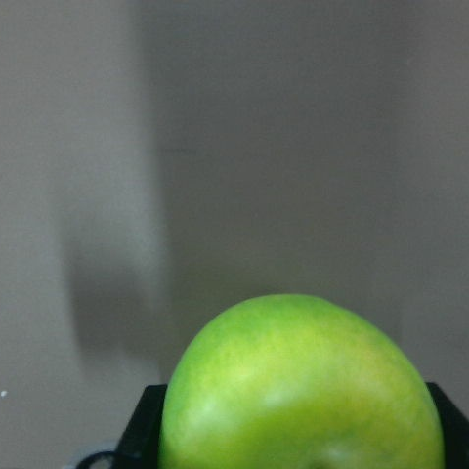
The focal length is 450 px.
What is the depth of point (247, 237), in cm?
16.3
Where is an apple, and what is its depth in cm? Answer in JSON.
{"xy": [288, 381], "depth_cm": 11.8}
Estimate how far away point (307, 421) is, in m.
0.116
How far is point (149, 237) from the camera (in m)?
0.159
